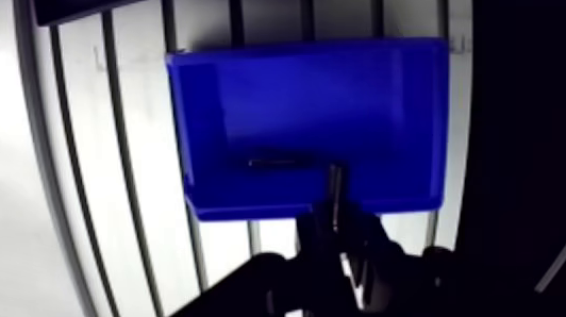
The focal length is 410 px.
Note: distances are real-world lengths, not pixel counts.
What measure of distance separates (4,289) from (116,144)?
23.3 centimetres

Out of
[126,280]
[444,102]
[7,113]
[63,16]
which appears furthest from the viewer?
[126,280]

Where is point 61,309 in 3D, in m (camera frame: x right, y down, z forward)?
(-0.229, 0.155, 0.357)

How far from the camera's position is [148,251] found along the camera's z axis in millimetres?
346

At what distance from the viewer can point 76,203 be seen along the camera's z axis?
32.9cm

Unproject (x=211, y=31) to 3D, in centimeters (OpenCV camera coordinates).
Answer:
(-5.1, -9.2, 28.1)

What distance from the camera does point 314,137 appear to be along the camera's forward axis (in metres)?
0.303

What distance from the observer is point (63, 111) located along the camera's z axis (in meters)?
0.304

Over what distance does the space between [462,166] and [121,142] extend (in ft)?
0.906

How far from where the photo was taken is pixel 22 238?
13.05 inches

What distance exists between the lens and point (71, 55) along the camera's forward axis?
0.940 ft

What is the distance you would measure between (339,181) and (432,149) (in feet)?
0.294

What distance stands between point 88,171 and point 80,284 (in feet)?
0.404

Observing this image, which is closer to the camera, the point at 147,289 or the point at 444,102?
the point at 444,102

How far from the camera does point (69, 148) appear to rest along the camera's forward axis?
314 mm

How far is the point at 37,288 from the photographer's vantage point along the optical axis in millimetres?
350

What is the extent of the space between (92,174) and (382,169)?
0.769 feet

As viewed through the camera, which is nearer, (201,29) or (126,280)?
(201,29)

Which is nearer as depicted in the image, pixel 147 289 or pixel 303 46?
pixel 303 46

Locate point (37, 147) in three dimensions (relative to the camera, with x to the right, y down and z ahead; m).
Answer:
(-0.208, -0.012, 0.303)

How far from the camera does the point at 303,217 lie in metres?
0.170

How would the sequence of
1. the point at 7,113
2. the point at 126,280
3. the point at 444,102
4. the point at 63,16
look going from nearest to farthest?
the point at 444,102, the point at 63,16, the point at 7,113, the point at 126,280

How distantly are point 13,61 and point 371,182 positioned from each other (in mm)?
297
